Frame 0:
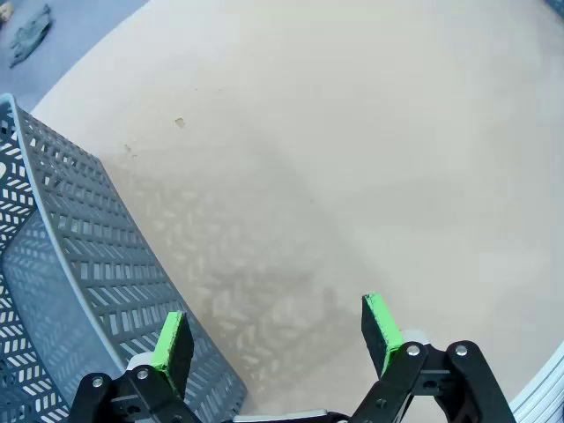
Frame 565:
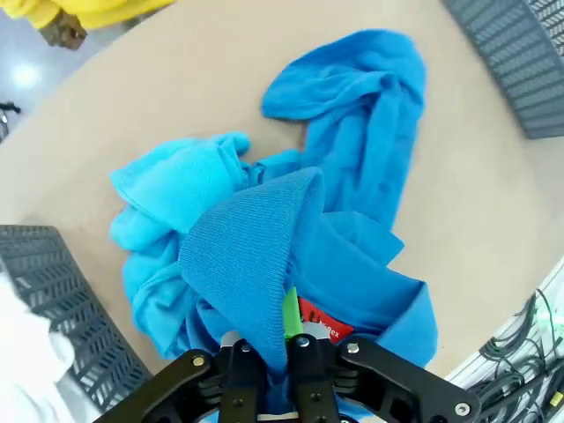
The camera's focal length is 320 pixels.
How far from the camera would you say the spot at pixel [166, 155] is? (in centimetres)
about 29.8 centimeters

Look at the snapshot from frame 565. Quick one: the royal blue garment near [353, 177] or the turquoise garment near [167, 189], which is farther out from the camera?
the royal blue garment

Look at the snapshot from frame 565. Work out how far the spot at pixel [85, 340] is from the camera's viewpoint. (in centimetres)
about 25.1 centimeters

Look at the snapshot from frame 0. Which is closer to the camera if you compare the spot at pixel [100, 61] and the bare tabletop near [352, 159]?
the bare tabletop near [352, 159]

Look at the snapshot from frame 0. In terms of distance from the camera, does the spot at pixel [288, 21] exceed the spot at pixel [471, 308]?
yes

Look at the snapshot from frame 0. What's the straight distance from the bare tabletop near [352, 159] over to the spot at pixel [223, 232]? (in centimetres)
about 12.2 centimeters

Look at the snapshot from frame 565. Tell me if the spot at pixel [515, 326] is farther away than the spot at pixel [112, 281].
yes

